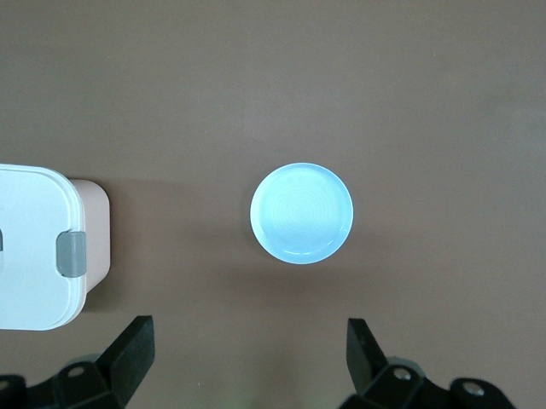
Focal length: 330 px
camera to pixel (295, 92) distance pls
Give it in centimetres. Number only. 58.7
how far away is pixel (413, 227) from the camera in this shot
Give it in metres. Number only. 0.616
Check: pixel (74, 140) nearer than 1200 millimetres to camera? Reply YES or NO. YES
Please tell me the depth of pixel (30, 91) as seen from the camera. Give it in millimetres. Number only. 586
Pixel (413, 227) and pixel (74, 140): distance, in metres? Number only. 0.644
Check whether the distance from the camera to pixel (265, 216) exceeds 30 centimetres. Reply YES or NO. YES
